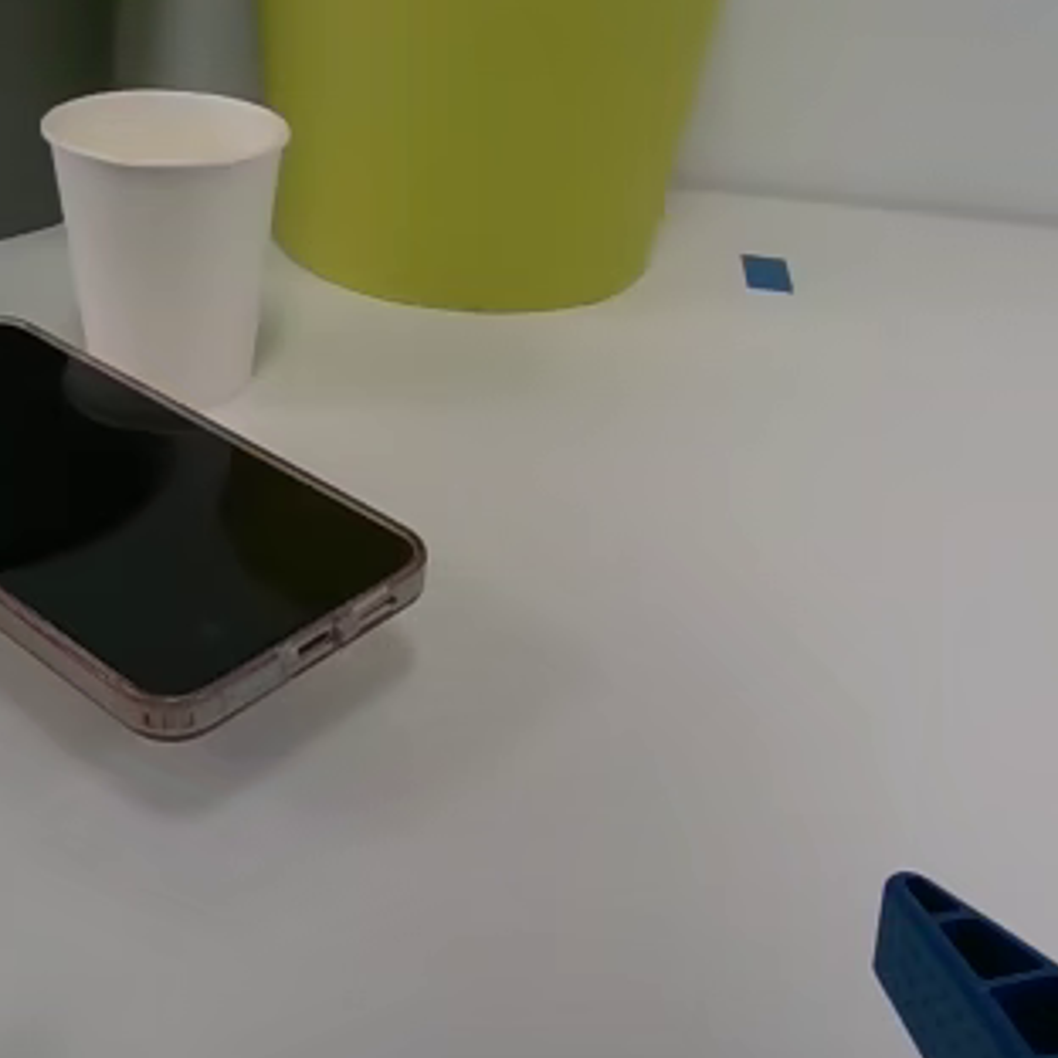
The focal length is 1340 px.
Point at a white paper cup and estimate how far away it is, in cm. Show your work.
Position in the image: (171, 225)
Endpoints: (70, 230), (262, 259)
Span in pixels = √((262 − 70)² + (259 − 230)²) = 194 px
Actual span ≈ 5.6 cm
Depth = focal length × actual span / span in pixels = 1340 × 5.6 / 194 = 38.7 cm
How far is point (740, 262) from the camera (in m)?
0.562
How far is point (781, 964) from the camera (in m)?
0.251
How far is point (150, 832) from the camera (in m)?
0.267
